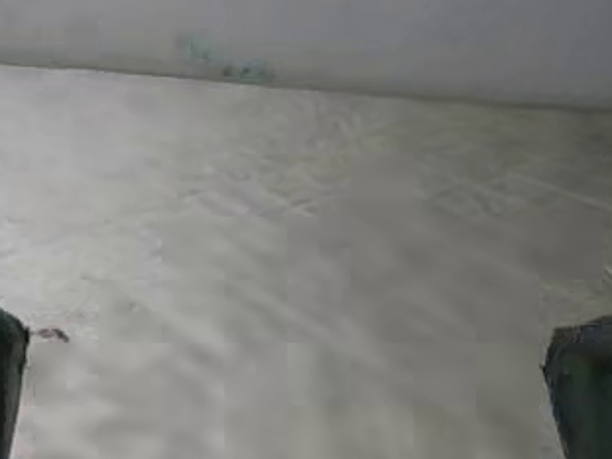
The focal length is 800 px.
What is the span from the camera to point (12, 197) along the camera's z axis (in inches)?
36.76

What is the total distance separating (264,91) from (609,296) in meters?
0.684

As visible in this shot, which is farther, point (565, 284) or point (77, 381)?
point (565, 284)

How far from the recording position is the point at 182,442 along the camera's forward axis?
62.0cm

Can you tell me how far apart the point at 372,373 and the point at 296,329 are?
8.9cm

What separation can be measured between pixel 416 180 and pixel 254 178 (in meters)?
0.226

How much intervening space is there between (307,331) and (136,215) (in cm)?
28.0

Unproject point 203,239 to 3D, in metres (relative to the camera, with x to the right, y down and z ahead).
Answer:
(-0.117, 0.012, 0.905)

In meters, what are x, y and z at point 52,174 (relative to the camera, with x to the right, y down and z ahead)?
(-0.324, -0.070, 1.004)

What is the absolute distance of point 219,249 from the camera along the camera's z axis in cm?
89.2

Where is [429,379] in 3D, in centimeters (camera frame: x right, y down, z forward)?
(11.2, 13.7, 73.6)

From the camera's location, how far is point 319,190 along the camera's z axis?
1.062 metres

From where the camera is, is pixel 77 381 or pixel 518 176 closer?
pixel 77 381

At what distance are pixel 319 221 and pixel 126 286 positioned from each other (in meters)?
0.276

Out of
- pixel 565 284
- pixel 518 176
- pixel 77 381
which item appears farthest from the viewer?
pixel 518 176

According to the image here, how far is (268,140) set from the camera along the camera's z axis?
1187mm

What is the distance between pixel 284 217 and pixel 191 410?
14.50 inches

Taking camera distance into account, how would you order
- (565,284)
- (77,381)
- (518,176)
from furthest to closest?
(518,176), (565,284), (77,381)

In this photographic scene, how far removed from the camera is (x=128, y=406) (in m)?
0.646

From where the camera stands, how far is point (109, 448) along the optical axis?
0.602 metres

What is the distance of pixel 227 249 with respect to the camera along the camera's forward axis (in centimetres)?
89.5

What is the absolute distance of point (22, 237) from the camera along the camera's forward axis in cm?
86.0
